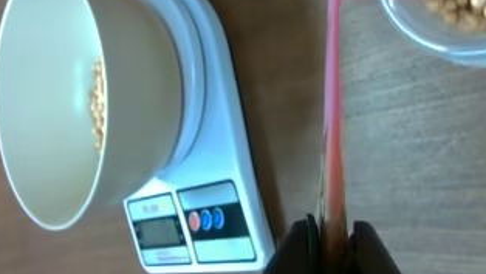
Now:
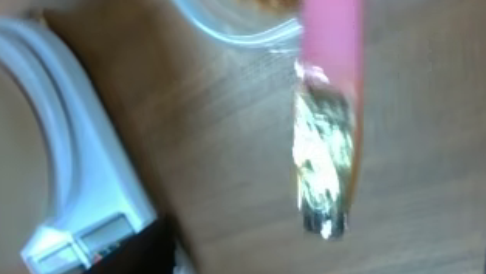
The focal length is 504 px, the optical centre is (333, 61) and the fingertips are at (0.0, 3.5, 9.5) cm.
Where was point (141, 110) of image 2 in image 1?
[271, 90]
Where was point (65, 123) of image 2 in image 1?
[203, 82]
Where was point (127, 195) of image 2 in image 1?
[240, 164]
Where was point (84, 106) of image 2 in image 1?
[221, 72]
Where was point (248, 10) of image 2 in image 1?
[440, 20]
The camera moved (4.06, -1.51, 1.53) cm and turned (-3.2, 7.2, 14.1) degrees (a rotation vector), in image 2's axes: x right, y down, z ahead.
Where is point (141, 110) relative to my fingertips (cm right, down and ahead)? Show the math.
Same point in image 1: (271, 90)
Lens distortion: small
Corrected for the turn = (271, 90) rotated by (3.2, -7.2, -14.1) degrees = (212, 85)
Disparity in x = 212 − 141 = 71 px
Pixels from centre = 212 − 333 = -121 px
Depth = (focal length × move right − pixels from centre × move ahead) ÷ disparity = (504 × 4.06 − (-121) × 1.53) ÷ 71 = (2046.24 − (-185.13)) ÷ 71 = 2231.37 ÷ 71 = 31.4 cm
Right of the camera = (x − centre x) × depth ÷ focal length = (141 − 333) × 31.4 ÷ 504 = -12.0 cm
Down from the camera = (y − centre y) × depth ÷ focal length = (110 − 61) × 31.4 ÷ 504 = 3.1 cm
From the fingertips = (right, down, depth) − fingertips = (-12.0, 3.1, 31.4) − (0.0, 3.5, 9.5) = (-12.0, -0.4, 21.9) cm
Is that point where the fingertips would close? no
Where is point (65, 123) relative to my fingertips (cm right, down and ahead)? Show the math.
Same point in image 1: (203, 82)
Lens distortion: small
Corrected for the turn = (203, 82) rotated by (3.2, -7.2, -14.1) degrees = (140, 95)
Disparity in x = 140 − 65 = 75 px
Pixels from centre = 140 − 333 = -193 px
Depth = (focal length × move right − pixels from centre × move ahead) ÷ disparity = (504 × 4.06 − (-193) × 1.53) ÷ 75 = (2046.24 − (-295.29)) ÷ 75 = 2341.53 ÷ 75 = 31.2 cm
Right of the camera ≈ -16.8 cm
Down from the camera ≈ 3.9 cm
From the fingertips = (right, down, depth) − fingertips = (-16.8, 3.9, 31.2) − (0.0, 3.5, 9.5) = (-16.8, 0.4, 21.7) cm
Is that point where the fingertips would close? no
